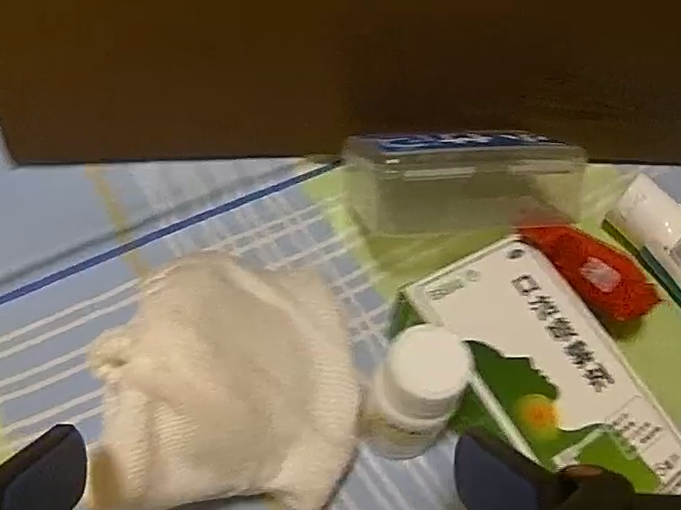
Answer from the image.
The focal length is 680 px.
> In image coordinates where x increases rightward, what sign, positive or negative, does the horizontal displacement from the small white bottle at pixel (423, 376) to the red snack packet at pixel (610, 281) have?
positive
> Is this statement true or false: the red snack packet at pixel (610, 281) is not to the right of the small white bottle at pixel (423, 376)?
false
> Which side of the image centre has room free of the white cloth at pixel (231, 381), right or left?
right
